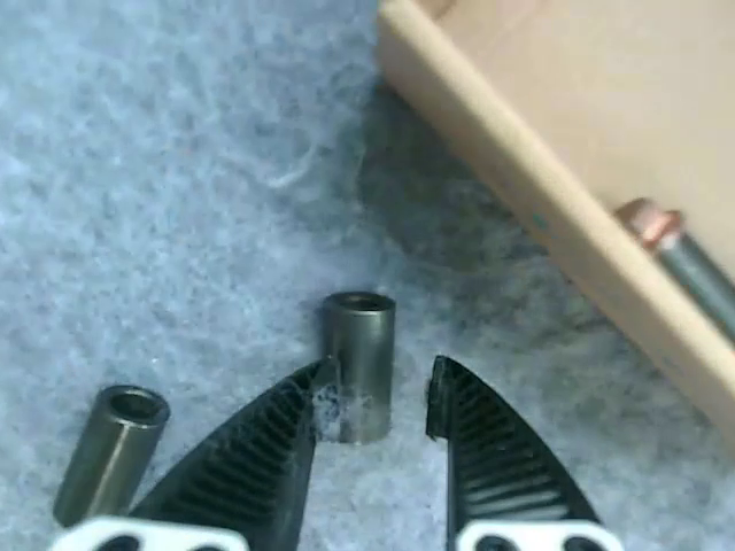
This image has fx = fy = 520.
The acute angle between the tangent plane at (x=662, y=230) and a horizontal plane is 29°.
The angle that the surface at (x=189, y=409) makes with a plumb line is 90°.
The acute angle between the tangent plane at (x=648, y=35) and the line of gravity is 89°.
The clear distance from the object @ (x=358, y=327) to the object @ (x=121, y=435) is 0.05 m.
